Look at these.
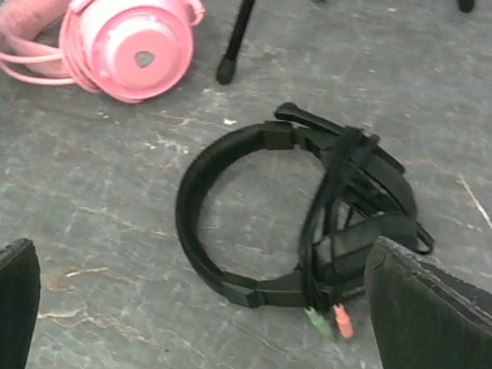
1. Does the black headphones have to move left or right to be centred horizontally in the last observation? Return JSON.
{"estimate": "left"}
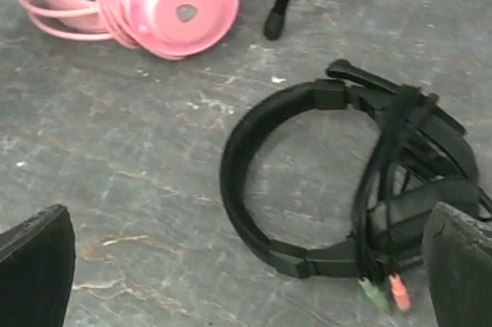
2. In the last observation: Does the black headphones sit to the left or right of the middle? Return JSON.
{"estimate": "right"}
